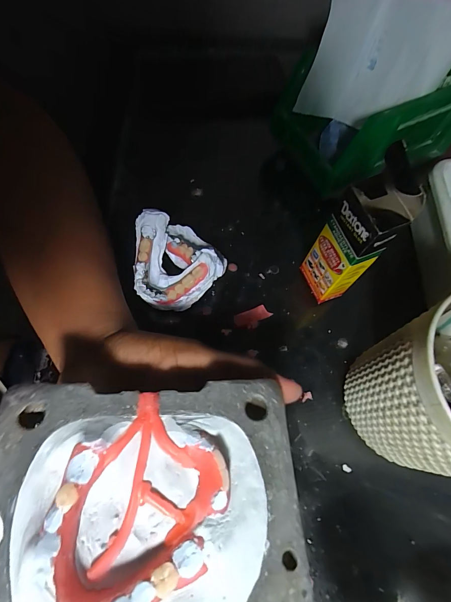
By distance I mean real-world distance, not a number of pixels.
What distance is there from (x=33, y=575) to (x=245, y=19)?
0.52m

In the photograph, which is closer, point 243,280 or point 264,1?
point 243,280

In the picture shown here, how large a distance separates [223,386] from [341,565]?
0.532ft

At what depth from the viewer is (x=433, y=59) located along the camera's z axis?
0.878 feet

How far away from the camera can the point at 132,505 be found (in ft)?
0.39

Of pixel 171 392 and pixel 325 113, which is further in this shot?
pixel 325 113

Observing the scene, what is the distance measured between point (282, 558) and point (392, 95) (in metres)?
0.36

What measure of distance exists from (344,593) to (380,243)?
8.83 inches

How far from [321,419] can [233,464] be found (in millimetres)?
127

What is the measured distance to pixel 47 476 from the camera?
119 mm

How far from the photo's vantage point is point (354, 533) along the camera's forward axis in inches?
8.15

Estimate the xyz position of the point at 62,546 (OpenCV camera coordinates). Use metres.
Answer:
(-0.058, 0.088, 0.103)

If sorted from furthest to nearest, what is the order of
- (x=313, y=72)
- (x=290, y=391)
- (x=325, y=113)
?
(x=325, y=113)
(x=313, y=72)
(x=290, y=391)

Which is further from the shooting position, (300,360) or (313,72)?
(313,72)

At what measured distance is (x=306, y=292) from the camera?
279 millimetres

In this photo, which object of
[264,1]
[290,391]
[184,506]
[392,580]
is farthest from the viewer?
[264,1]

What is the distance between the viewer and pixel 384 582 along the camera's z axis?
19.6cm

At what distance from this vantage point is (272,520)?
0.406ft

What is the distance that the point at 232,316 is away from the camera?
263mm

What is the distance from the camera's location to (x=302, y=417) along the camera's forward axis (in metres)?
0.24

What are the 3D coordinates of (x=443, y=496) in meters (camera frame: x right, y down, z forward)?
(0.154, 0.139, 0.218)

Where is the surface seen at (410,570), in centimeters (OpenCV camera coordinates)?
(12.2, 17.9, 20.0)

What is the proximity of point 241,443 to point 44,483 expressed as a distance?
3.28 inches
